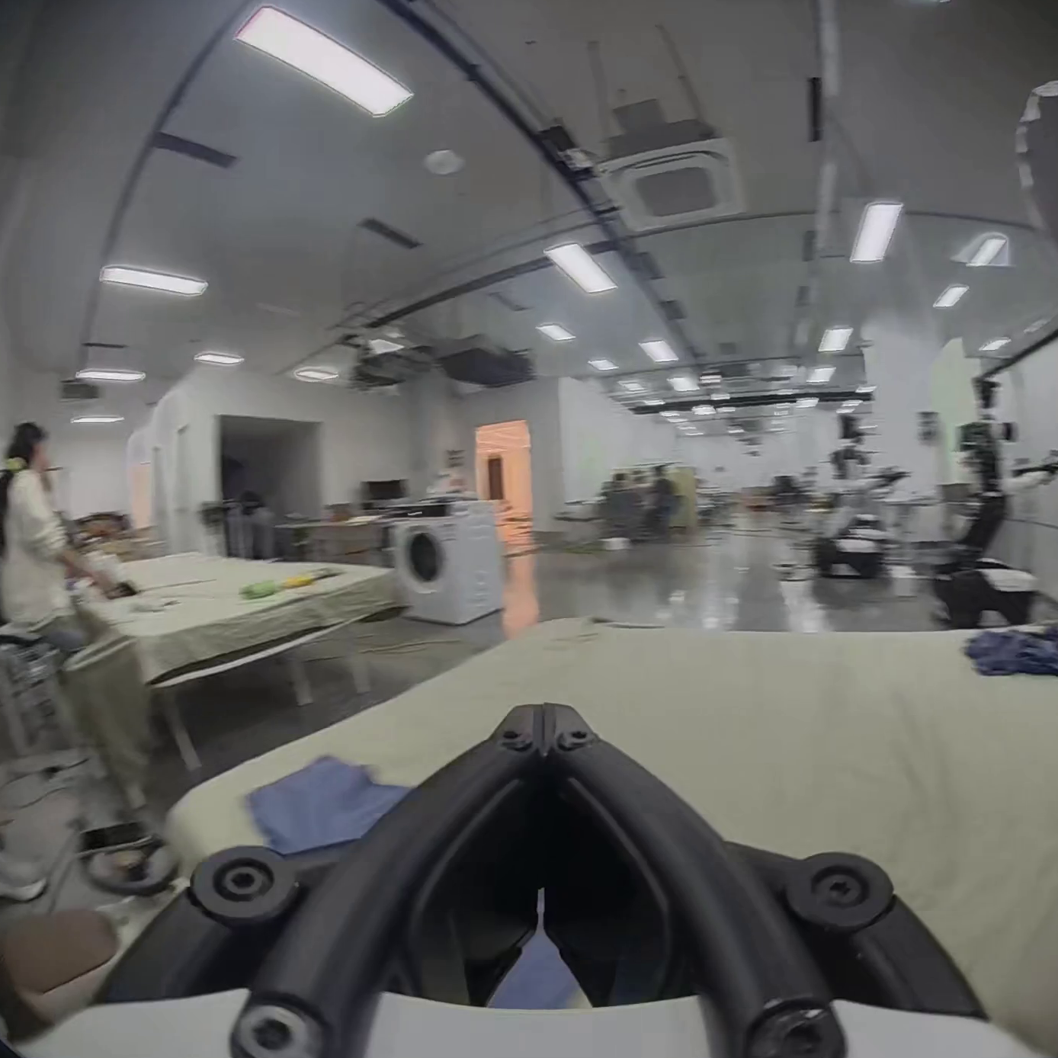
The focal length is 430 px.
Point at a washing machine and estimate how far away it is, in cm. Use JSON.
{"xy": [444, 543], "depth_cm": 282.7}
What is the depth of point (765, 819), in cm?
38.3
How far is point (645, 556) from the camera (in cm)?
581.4
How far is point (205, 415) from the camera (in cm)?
501.7
